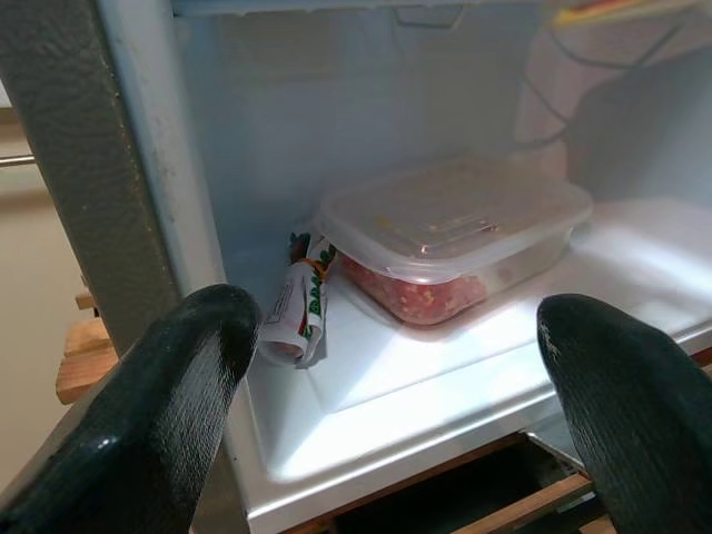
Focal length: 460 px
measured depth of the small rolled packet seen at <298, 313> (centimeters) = 28.2
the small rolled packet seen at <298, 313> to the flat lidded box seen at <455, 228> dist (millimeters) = 121
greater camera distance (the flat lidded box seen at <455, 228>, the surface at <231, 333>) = flat lidded box seen at <455, 228>
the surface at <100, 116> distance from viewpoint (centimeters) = 10.5
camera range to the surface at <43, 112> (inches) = 4.0
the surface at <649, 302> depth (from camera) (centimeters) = 33.4
